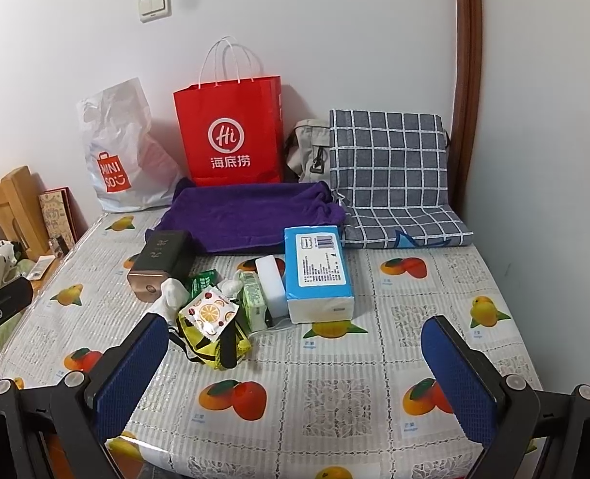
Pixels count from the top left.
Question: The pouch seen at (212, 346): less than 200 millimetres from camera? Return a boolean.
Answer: false

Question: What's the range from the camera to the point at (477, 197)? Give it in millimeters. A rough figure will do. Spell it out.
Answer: six hundred ninety-eight millimetres

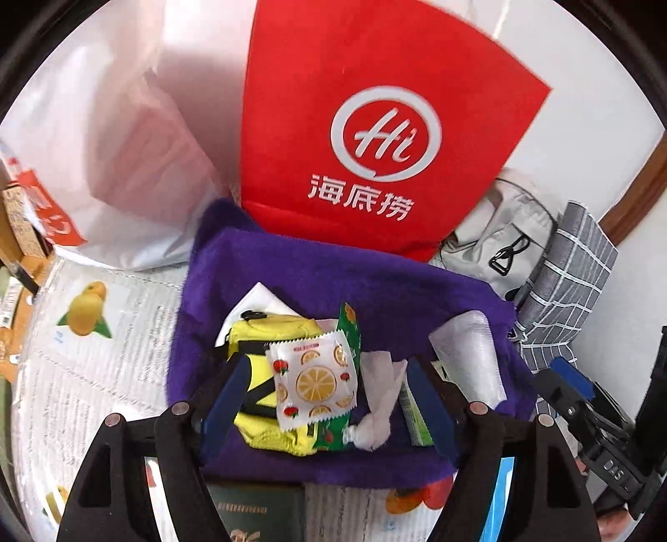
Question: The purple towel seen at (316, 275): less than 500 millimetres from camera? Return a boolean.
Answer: true

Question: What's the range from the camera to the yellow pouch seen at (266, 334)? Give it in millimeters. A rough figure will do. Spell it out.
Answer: one hundred seventy-seven millimetres

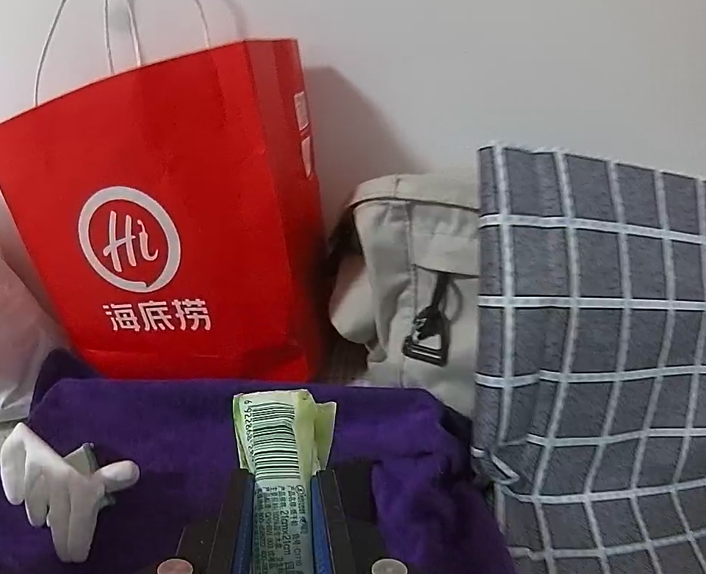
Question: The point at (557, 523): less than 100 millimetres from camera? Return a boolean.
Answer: false

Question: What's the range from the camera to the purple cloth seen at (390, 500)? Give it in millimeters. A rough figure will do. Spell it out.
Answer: two hundred fifty-nine millimetres

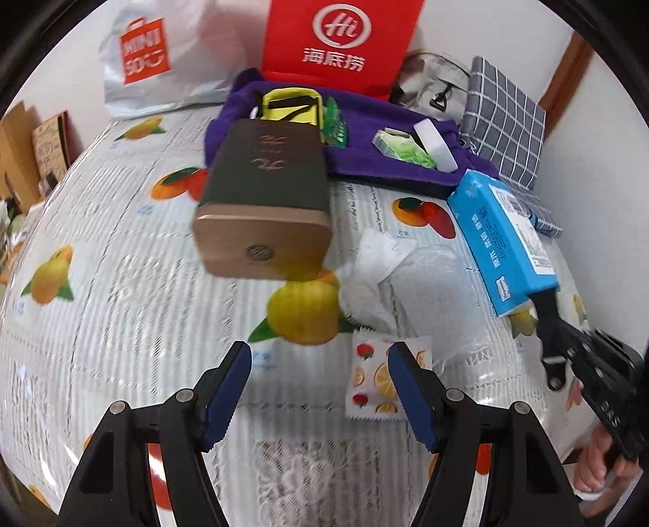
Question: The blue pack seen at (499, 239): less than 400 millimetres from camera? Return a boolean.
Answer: true

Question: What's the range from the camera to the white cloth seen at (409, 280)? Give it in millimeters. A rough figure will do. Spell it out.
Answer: two hundred two millimetres

